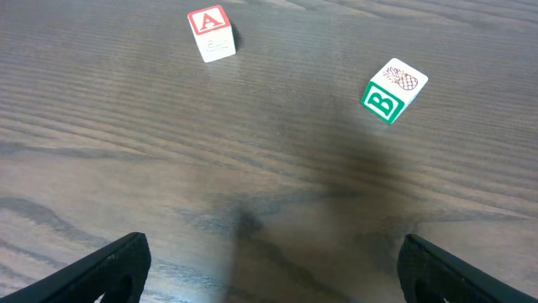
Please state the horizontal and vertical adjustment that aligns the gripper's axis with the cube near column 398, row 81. The in-plane displacement from the gripper axis to the cube near column 398, row 81 amounts to 3.6 inches to the right and 1.3 inches up.
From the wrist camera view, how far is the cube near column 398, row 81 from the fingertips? The gap from the gripper tips to the cube near column 398, row 81 is around 6.2 inches.
